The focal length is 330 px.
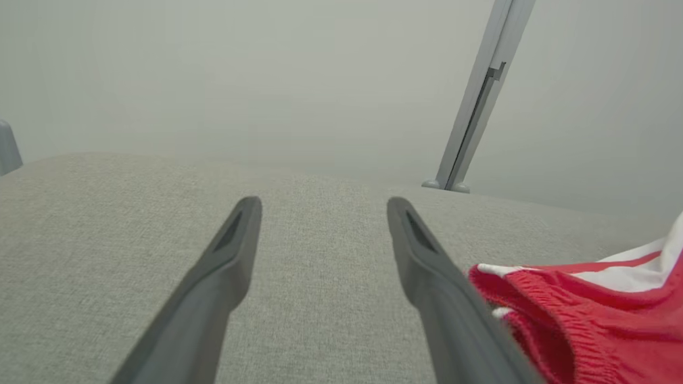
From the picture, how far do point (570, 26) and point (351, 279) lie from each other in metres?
0.648

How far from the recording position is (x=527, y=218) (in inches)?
15.81

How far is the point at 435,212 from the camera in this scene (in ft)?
1.235

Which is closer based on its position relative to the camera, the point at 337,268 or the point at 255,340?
the point at 255,340

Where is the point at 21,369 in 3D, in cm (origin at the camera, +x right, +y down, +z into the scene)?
(-17.5, 9.8, 17.0)

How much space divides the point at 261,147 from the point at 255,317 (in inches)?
21.70

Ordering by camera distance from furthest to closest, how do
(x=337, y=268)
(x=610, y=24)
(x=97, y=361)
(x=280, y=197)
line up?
(x=610, y=24) > (x=280, y=197) > (x=337, y=268) > (x=97, y=361)

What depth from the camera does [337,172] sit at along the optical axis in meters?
0.746

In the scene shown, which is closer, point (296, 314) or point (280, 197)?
point (296, 314)

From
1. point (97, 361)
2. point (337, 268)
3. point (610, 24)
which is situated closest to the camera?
point (97, 361)

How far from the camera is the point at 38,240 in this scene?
255mm

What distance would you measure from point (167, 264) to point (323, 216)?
5.74 inches

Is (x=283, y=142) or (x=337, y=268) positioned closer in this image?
(x=337, y=268)

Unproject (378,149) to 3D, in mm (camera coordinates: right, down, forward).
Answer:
(80, -95, 721)

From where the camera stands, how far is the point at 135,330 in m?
0.201

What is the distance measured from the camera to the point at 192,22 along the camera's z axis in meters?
0.602

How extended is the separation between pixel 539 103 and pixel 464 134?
15.7 cm

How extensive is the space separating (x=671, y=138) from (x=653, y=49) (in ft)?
0.708

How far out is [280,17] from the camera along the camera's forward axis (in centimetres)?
59.6

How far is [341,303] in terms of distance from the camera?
239 mm

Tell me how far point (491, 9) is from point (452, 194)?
38.2 centimetres

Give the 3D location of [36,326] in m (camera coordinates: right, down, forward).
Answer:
(-0.187, 0.083, 0.192)

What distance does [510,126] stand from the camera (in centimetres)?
69.4
